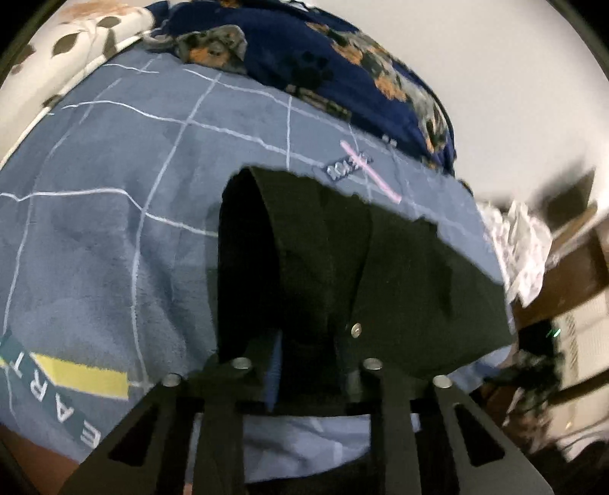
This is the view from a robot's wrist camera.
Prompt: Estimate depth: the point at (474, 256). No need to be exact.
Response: 47 centimetres

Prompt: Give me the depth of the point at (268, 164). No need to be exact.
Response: 23 centimetres

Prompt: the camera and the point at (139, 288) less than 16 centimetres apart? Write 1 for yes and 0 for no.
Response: 1

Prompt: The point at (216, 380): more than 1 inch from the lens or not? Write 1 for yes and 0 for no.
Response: 1

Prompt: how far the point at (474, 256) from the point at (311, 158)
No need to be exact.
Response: 47 centimetres

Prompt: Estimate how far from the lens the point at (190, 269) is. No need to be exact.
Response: 15 centimetres

